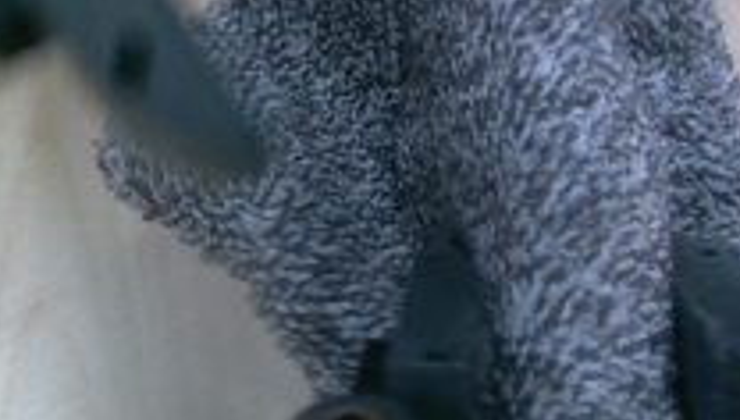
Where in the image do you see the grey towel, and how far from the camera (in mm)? (546, 165), 80mm
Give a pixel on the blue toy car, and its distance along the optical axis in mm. Not in the image
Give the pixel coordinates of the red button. Not visible
